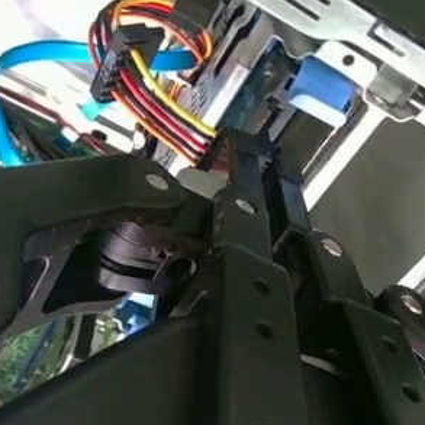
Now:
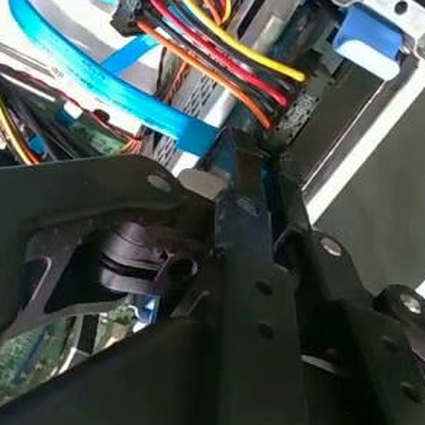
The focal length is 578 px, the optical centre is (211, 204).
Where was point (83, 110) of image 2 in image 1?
[79, 135]
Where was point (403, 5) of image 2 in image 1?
[350, 58]
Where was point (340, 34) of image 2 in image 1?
[294, 85]
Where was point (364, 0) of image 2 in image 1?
[316, 54]
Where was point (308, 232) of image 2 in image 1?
on the gripper
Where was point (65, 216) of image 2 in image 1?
on the gripper
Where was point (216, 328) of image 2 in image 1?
on the gripper
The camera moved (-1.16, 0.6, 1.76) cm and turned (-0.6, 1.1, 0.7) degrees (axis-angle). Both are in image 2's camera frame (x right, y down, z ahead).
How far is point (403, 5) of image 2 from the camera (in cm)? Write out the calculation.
Match in image 1: (350, 58)
Lens distortion: small
Without the rotation = (350, 58) rotated by (0.6, -1.1, -0.7) degrees = (337, 51)
Parallax in x = 337 − 403 = -66 px
Pixels from centre = 337 − 211 = 126 px
Depth = (focal length × move right − pixels from centre × move ahead) ÷ parallax = (578 × (-1.16) − 126 × 1.76) ÷ (-66) = (-670.48 − 221.76) ÷ (-66) = -892.24 ÷ (-66) = 13.5 cm
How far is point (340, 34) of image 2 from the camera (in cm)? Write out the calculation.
Match in image 1: (294, 85)
Lens distortion: small
Without the rotation = (294, 85) rotated by (0.6, -1.1, -0.7) degrees = (281, 78)
Parallax in x = 281 − 340 = -59 px
Pixels from centre = 281 − 211 = 70 px
Depth = (focal length × move right − pixels from centre × move ahead) ÷ parallax = (578 × (-1.16) − 70 × 1.76) ÷ (-59) = (-670.48 − 123.2) ÷ (-59) = -793.68 ÷ (-59) = 13.5 cm
